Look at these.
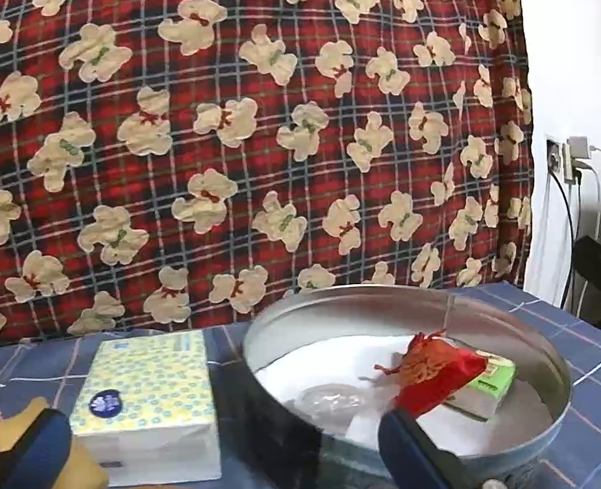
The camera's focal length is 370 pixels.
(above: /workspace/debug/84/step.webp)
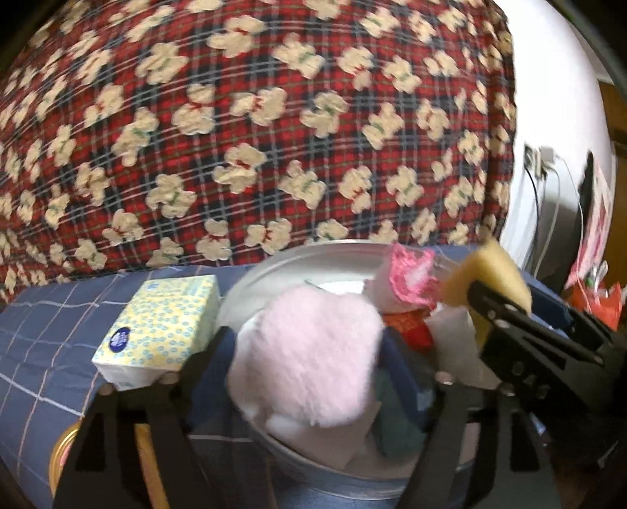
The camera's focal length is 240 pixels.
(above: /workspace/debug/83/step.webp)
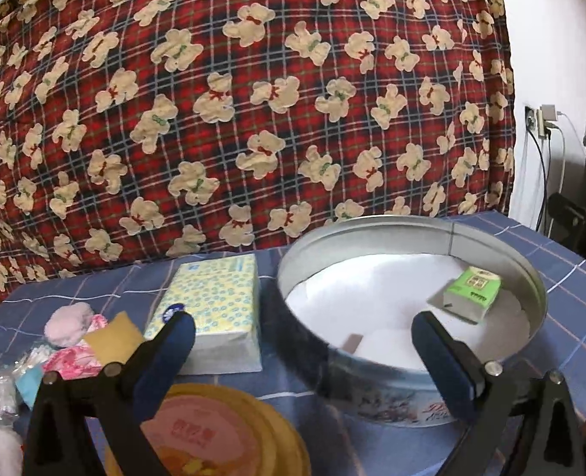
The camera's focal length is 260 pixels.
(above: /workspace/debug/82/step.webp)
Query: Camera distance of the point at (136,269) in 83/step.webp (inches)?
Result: 13.5 inches or so.
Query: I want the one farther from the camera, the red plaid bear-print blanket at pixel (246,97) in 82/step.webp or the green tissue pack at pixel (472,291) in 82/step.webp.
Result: the red plaid bear-print blanket
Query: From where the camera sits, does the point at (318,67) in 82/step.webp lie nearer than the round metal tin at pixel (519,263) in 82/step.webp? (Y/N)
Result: N
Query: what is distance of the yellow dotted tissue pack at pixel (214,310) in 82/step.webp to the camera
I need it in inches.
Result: I'd estimate 7.9 inches.
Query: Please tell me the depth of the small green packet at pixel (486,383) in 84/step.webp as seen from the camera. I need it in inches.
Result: I'd say 10.2 inches.
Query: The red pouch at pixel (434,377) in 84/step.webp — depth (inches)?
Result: Around 9.6 inches.
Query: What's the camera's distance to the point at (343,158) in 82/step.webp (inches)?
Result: That's 16.4 inches.
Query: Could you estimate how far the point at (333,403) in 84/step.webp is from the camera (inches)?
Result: About 8.8 inches.
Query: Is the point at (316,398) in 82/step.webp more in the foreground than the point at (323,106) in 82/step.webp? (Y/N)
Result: Y
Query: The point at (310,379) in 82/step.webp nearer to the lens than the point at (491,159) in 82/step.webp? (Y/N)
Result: Y
